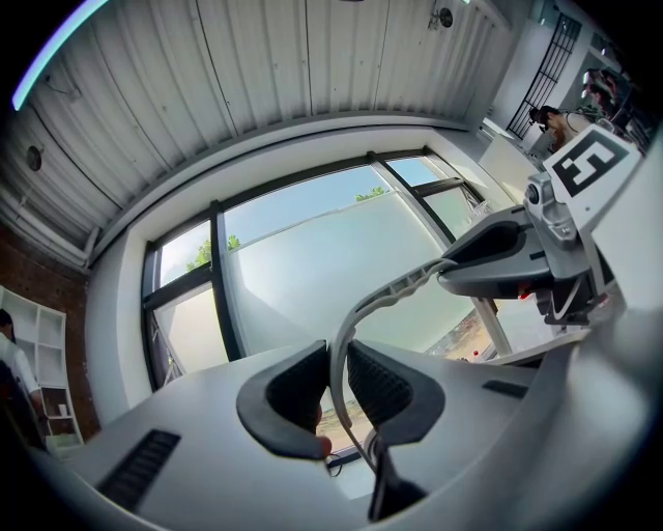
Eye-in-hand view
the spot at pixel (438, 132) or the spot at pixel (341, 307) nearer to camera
The spot at pixel (341, 307).
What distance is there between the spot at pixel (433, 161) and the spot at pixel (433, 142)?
25 cm.
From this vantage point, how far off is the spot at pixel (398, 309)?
96 cm.
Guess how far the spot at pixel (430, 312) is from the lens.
96 cm.
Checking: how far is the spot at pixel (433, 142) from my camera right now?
154 cm.
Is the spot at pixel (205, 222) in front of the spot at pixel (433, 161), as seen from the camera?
Yes.
